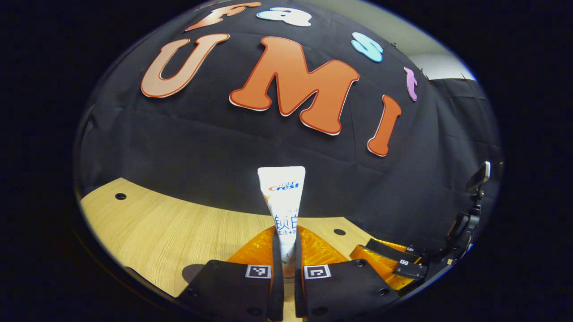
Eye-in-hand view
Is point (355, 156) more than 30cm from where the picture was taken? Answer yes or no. yes
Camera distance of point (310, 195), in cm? 57cm from the camera.
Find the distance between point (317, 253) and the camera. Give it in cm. Close to 8cm.
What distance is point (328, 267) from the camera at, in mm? Somewhere near 59mm.
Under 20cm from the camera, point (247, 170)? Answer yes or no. no
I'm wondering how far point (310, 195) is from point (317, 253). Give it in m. I get 0.50m.
